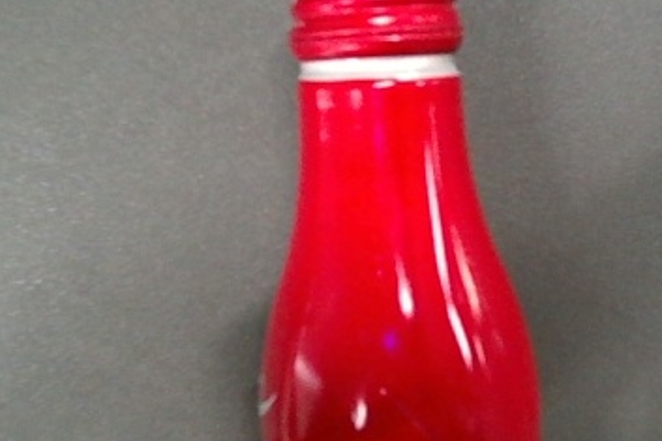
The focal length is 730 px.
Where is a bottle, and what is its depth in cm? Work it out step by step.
Position in the image: (400, 395)
Edges: (272, 315), (520, 315)
Size in the image = 520 - 272 = 248 px
Physical size: about 4.6 cm
Distance from the camera = focal length * physical size / size in the image = 730 * 4.6 / 248 = 13.5 cm
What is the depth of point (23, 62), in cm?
13.9
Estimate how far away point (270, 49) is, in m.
0.141
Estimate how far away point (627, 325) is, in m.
0.157
